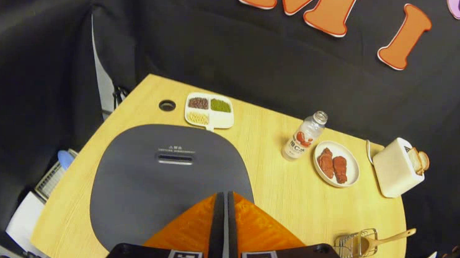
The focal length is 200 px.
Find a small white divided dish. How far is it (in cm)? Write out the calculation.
Position in the image: (219, 118)
Edges: (185, 109), (233, 115)
Size in pixels = sqrt((233 - 185)^2 + (115 - 109)^2) = 48 px
Physical size: about 16.5 cm
Depth = focal length * physical size / size in pixels = 200 * 16.5 / 48 = 68.8 cm
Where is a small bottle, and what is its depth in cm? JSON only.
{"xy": [307, 133], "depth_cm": 48.8}
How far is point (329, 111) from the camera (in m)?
0.693
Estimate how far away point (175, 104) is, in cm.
67.5
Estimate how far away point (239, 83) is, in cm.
76.7
